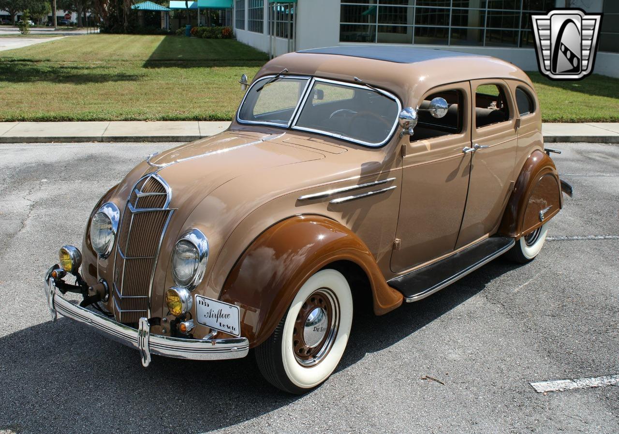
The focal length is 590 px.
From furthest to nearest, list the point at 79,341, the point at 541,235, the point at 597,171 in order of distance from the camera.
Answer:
the point at 597,171 > the point at 541,235 > the point at 79,341

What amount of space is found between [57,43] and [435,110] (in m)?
36.4

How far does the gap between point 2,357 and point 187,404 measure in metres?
1.37

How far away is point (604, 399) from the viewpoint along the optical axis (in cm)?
361

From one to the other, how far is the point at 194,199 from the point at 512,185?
3.08 metres

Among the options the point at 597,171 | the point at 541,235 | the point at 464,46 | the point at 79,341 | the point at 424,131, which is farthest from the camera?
the point at 464,46

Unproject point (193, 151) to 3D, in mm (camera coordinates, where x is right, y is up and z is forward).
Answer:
(-792, 446, 4059)

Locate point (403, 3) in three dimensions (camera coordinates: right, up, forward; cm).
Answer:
(344, 782, 2172)

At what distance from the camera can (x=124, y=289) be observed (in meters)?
3.47

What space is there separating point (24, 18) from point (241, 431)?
192 feet

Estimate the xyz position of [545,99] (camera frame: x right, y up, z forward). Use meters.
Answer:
(6.17, 3.06, 15.54)

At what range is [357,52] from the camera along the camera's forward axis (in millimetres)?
4773

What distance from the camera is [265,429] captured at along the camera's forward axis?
3242 millimetres

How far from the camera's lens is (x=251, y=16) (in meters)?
33.8

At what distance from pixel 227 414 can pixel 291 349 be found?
1.69 feet

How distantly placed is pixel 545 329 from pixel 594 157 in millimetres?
6908

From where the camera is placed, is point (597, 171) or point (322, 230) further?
point (597, 171)

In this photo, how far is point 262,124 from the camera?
4.65 metres

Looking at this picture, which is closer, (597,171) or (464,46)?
(597,171)

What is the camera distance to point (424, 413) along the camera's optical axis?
3.42m

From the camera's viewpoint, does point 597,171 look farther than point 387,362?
Yes

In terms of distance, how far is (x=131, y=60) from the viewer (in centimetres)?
2383

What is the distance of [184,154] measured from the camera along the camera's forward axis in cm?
402
